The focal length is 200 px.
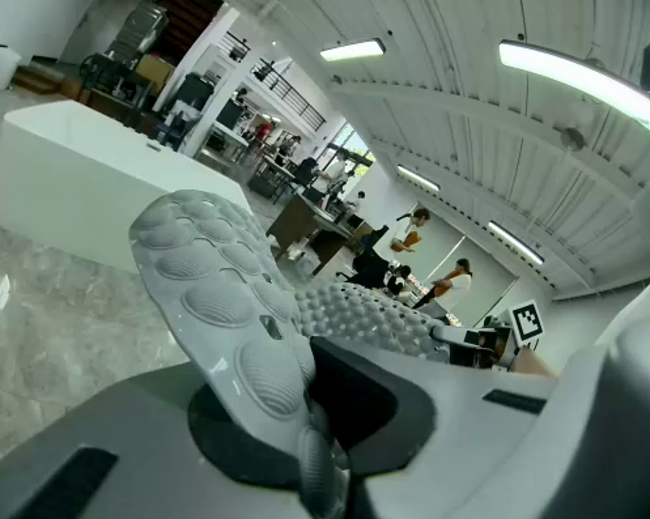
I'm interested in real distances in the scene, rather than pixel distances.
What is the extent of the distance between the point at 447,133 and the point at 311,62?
9.173ft

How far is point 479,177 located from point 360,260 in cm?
254.2

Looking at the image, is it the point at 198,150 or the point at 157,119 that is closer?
the point at 157,119

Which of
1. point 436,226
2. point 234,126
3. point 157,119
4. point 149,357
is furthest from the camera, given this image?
point 436,226

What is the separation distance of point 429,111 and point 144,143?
335.3cm

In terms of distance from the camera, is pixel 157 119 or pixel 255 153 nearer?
pixel 157 119

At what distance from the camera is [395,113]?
290.9 centimetres

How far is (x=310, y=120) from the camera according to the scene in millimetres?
4815

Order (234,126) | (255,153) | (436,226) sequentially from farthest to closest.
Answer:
(436,226)
(255,153)
(234,126)

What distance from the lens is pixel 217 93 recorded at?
7.624 ft

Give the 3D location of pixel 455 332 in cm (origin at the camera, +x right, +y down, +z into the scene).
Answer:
(20.4, 11.6, 27.7)

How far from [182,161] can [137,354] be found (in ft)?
3.996

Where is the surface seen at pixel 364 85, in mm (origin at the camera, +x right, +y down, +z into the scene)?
(731, -2882, 2576)

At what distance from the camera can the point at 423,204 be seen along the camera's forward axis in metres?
5.408

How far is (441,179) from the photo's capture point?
3.721 m

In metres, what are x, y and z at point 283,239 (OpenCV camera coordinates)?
(-0.459, -0.214, 2.118)

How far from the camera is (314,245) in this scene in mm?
2802

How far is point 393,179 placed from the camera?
17.653ft

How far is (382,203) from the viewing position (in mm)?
5579

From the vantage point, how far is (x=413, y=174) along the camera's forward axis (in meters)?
4.136

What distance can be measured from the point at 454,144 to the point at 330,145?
3489 millimetres

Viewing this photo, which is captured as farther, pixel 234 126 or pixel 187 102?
pixel 234 126

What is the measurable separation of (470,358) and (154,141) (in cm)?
184.6
